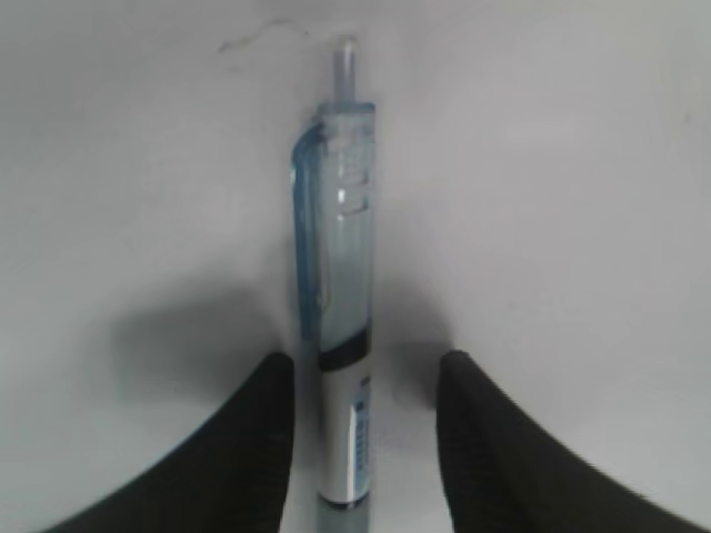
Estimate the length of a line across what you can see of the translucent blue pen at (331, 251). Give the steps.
True size ≈ 9.1 cm
Edges: (329, 501), (334, 51)
Size in pixels = √((334 − 329)² + (501 − 51)²) = 450 px
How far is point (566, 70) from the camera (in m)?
0.103
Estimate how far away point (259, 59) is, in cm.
9.9
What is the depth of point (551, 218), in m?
0.111
